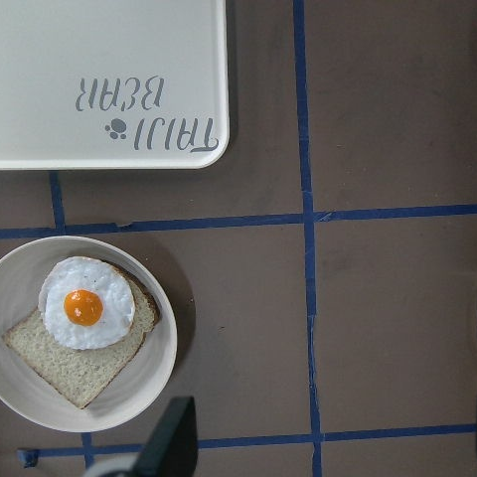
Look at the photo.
sideways move needed to align with the plate near (x=9, y=290)? [inches]
Answer:
11.7 inches to the left
How much more must the gripper move forward for its fingers to be level with the plate near (x=9, y=290)? [inches]
Answer:
approx. 11.5 inches
